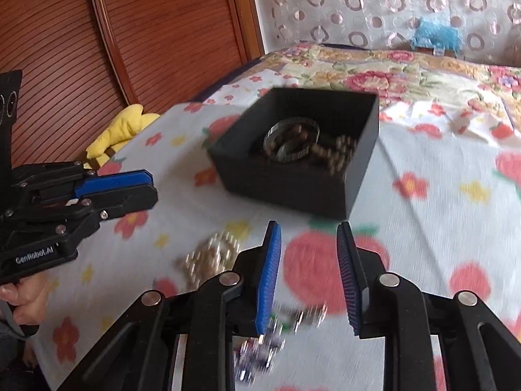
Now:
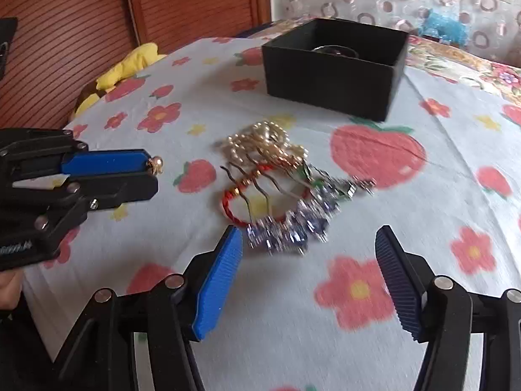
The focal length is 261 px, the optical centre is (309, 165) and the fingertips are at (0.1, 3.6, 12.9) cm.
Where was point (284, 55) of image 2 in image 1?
[229, 163]
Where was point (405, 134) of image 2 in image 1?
[369, 236]
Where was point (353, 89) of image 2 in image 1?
[306, 196]
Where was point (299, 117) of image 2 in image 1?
[255, 224]
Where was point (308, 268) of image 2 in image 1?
out of view
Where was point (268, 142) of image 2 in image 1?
[219, 266]
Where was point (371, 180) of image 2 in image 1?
[321, 306]
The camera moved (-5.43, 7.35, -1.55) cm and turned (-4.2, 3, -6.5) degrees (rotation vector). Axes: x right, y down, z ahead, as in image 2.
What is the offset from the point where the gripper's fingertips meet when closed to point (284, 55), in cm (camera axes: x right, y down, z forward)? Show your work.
In image 1: (229, 163)
Lens distortion: too large to triangulate
Depth ≈ 22.4 cm
Right of the camera ≈ -2.3 cm
Down from the camera ≈ -10.2 cm
Offset = (right, down, depth) − fingertips = (-2.3, -10.2, 22.4) − (0.1, 3.6, 12.9) = (-2.4, -13.8, 9.5) cm
Is that point where the fingertips would close? no
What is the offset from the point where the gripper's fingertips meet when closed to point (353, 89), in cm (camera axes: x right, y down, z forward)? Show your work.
In image 1: (306, 196)
Lens distortion: small
With the camera's turn undone = (306, 196) rotated by (4.2, -3, 6.5) degrees = (290, 176)
Disparity in y = 176 − 89 = 87 px
Pixels from centre = 176 − 165 = 11 px
Depth = (focal length × move down − pixels from centre × move ahead) / disparity = (261 × 7.35 − 11 × (-1.55)) / 87 = (1918.35 − (-17.05)) / 87 = 1935.4 / 87 = 22.2 cm
Right of the camera ≈ 4.0 cm
Down from the camera ≈ -6.8 cm
Offset = (right, down, depth) − fingertips = (4.0, -6.8, 22.2) − (0.1, 3.6, 12.9) = (3.9, -10.4, 9.3) cm
Is that point where the fingertips would close? no
